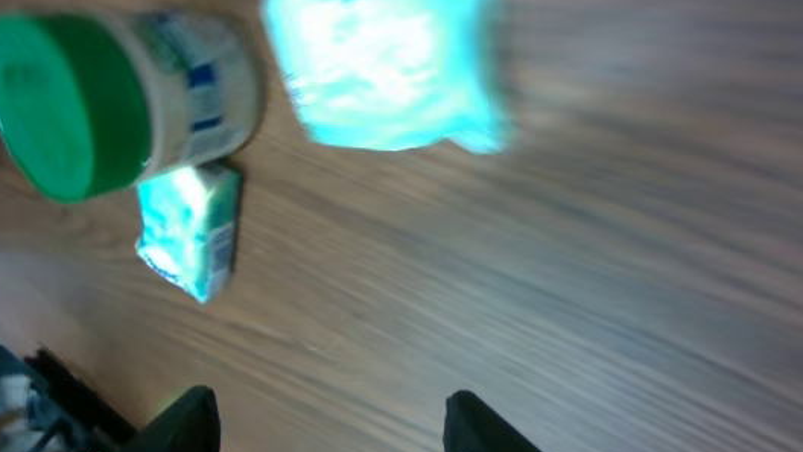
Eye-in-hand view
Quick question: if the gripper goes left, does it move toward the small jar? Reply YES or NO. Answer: YES
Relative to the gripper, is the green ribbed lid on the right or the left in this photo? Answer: left
